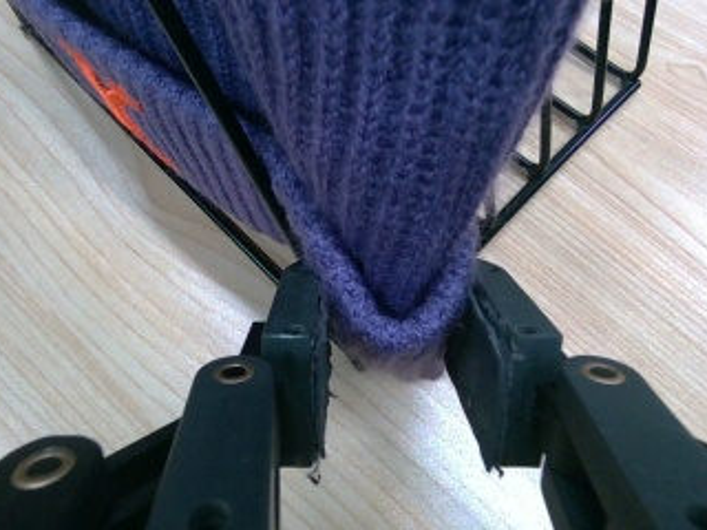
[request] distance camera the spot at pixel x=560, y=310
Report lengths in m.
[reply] roughly 0.157 m
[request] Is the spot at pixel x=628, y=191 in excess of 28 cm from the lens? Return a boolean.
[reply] false
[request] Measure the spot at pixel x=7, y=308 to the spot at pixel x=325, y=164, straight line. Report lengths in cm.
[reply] roughly 13.9 cm
